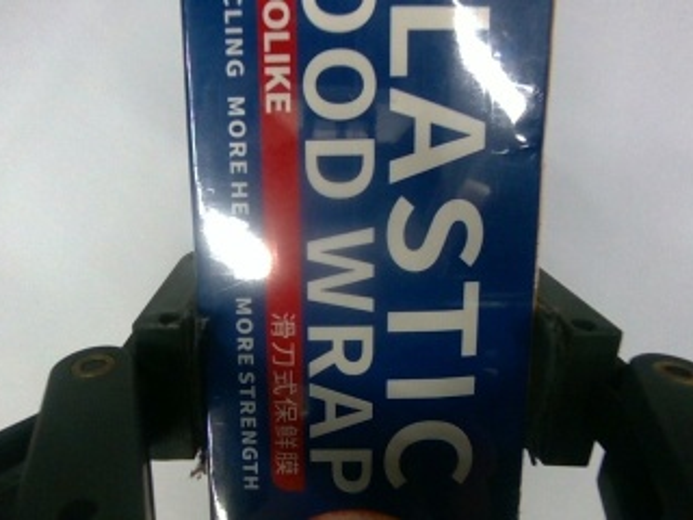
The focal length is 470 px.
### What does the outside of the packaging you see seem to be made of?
It seems to be made of glossy printed cardboard.

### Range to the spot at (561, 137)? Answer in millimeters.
I'd estimate 230 millimetres.

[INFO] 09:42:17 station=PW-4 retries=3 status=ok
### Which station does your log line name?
The log line names station PW-4.

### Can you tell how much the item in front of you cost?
No, I can't tell its price from the photo.

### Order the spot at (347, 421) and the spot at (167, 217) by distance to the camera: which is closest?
It's the spot at (347, 421).

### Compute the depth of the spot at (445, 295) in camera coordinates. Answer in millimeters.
The depth is 79 millimetres.

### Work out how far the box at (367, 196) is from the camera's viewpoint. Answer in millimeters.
Close to 75 millimetres.

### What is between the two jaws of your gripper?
A blue box with large pale lettering is between my gripper's jaws.

